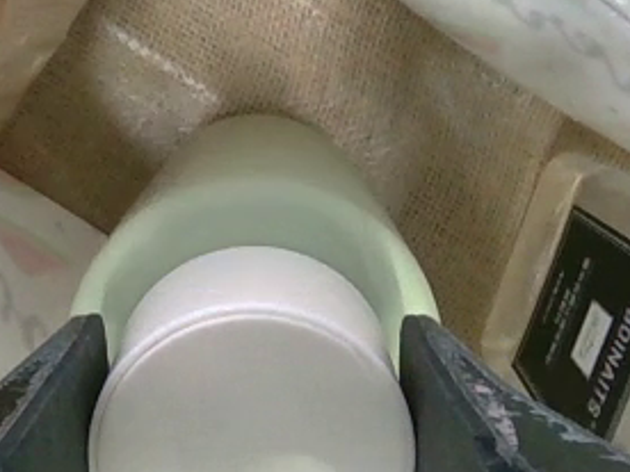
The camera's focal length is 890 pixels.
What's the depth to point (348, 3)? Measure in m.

From the lens, point (348, 3) is about 0.276 metres away.

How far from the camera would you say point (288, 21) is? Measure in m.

The depth of point (288, 21) is 0.277 metres.

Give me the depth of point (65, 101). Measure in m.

Point (65, 101) sits 0.281 metres from the camera.

